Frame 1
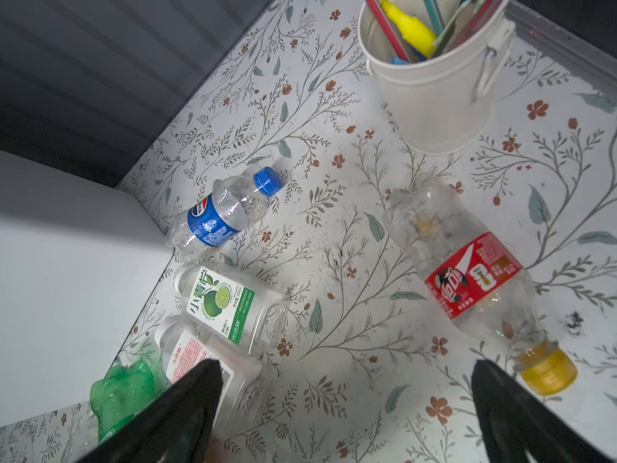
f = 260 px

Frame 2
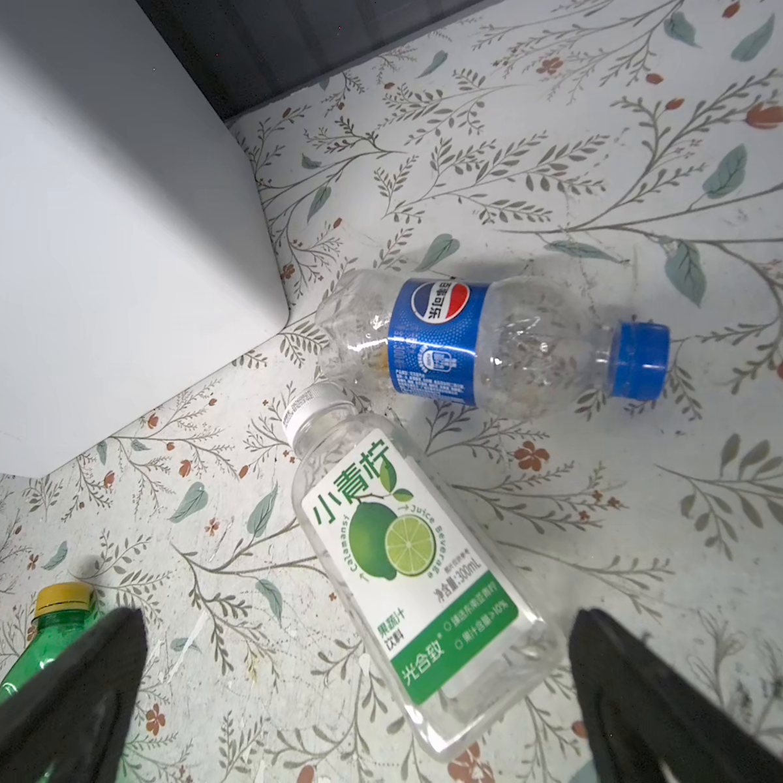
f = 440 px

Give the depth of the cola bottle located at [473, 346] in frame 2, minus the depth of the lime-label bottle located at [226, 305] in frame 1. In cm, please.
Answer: -9 cm
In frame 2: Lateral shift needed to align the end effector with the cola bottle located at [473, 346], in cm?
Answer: Right: 5 cm
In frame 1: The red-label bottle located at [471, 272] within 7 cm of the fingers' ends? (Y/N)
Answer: N
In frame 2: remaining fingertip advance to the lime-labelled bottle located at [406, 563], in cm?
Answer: 7 cm
